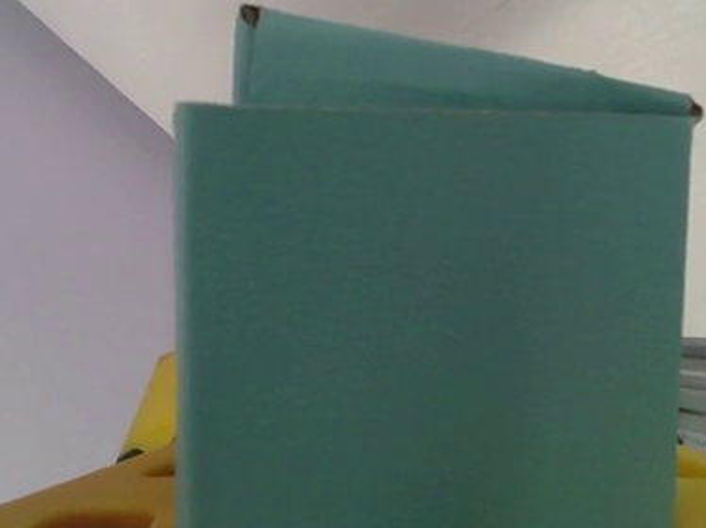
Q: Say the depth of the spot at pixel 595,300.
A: 6.1 centimeters
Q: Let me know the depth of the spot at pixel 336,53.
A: 6.1 centimeters
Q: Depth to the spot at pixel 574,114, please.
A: 5.9 centimeters
